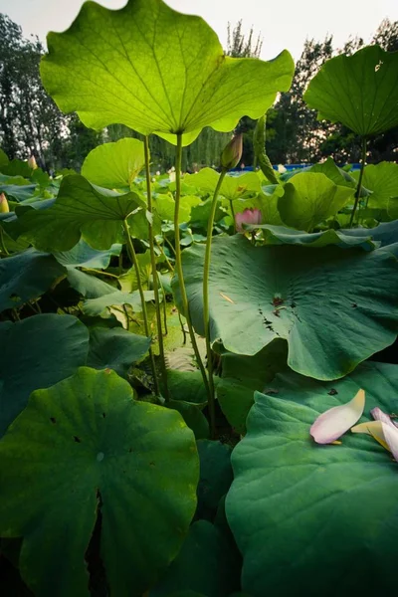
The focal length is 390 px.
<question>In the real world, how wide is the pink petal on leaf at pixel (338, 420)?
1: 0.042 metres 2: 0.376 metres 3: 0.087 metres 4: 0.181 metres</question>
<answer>1</answer>
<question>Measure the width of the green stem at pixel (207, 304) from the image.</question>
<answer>0.008 metres.</answer>
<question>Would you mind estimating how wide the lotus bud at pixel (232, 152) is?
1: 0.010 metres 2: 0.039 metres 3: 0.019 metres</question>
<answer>2</answer>
